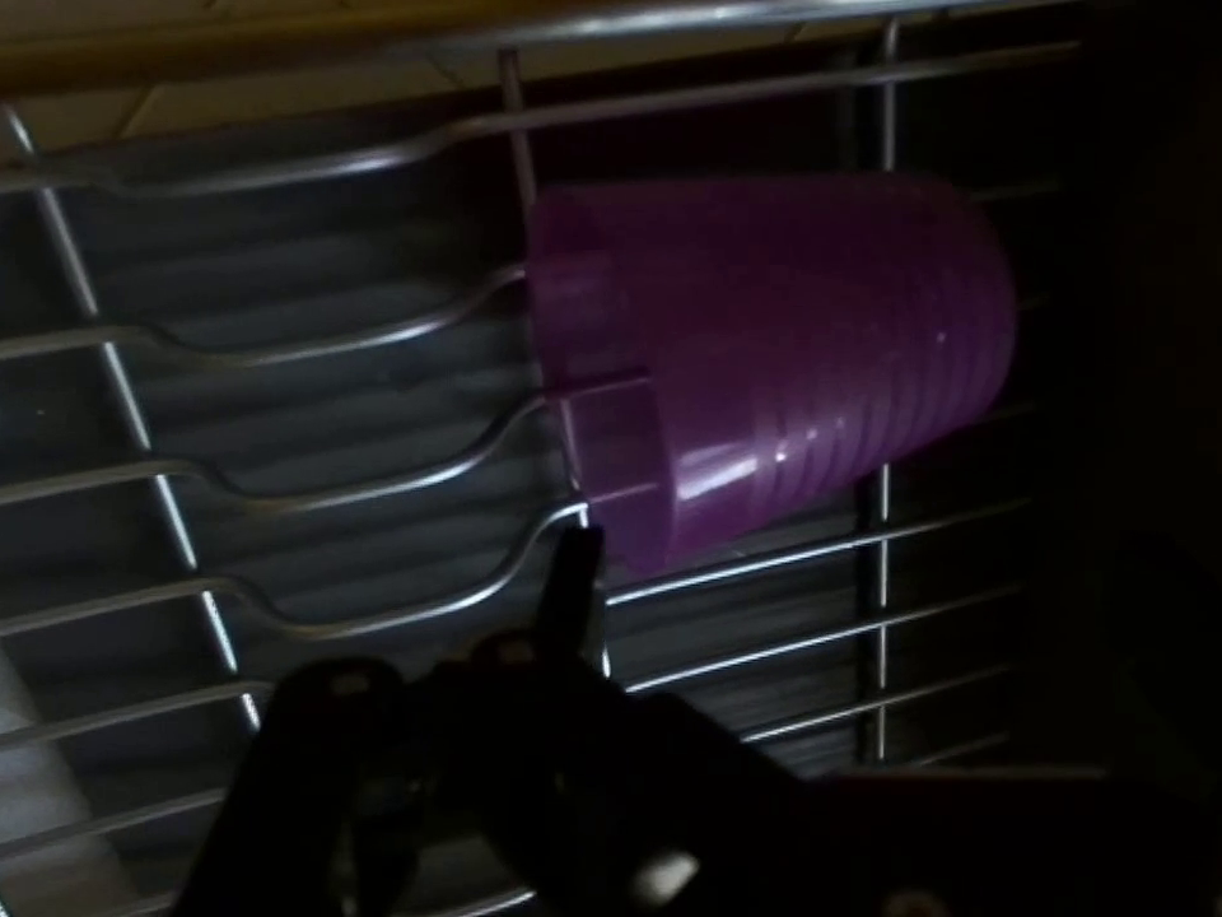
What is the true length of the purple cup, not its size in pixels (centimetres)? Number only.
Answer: 10.1
